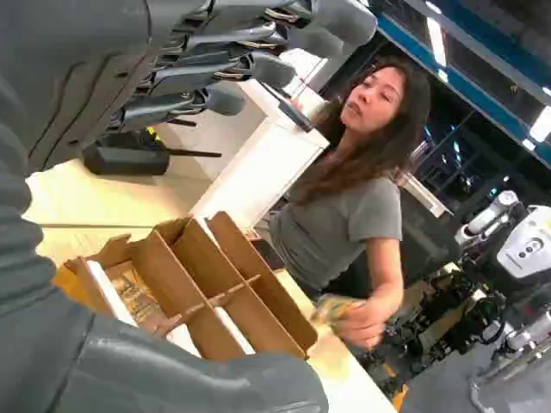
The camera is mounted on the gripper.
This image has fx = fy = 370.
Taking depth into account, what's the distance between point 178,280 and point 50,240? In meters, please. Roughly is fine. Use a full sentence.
As the crow flies, point 178,280 to point 50,240 is 0.18 meters.
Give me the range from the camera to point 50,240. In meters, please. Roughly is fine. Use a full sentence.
The distance from the camera to point 50,240 is 0.45 meters.
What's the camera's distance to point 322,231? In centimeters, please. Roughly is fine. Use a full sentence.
The camera sees point 322,231 at a depth of 91 centimeters.
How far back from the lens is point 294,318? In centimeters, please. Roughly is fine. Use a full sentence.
The depth of point 294,318 is 44 centimeters.
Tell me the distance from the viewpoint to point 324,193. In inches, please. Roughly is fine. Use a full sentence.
From the viewpoint of this photo, point 324,193 is 36 inches away.
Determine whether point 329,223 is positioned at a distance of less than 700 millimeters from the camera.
no
